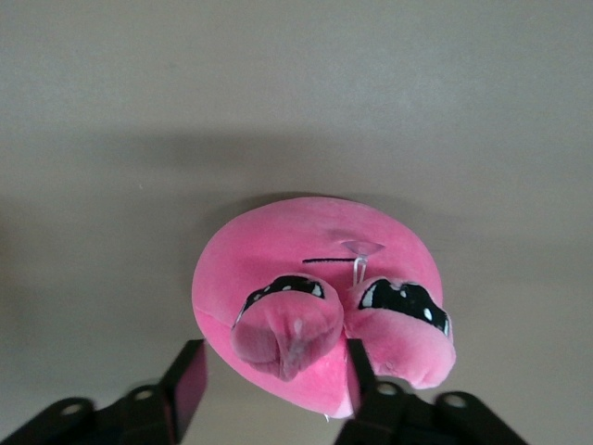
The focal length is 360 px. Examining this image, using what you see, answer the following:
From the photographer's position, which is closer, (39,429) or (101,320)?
(39,429)

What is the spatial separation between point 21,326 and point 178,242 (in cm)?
20.3

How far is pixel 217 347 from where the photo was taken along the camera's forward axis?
9.64 inches

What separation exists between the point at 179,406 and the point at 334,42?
273 millimetres

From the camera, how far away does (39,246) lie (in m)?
0.347

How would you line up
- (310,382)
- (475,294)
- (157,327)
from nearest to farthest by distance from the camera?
(310,382), (475,294), (157,327)

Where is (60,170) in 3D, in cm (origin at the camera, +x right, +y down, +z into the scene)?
(-21.7, -4.9, 32.4)

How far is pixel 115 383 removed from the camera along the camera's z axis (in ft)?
1.285

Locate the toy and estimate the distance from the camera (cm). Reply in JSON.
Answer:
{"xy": [310, 287], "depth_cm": 17.3}

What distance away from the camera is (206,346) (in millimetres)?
369

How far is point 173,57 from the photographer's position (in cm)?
29.3

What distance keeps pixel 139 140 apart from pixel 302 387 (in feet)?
0.807

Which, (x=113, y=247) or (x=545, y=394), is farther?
(x=545, y=394)

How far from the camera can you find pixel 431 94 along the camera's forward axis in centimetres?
29.3

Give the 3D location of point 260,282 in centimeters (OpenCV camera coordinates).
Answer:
(-2.2, 3.4, 20.8)

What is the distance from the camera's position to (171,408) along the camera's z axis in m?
0.119

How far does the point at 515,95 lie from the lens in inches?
11.44

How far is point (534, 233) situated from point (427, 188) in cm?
10.8
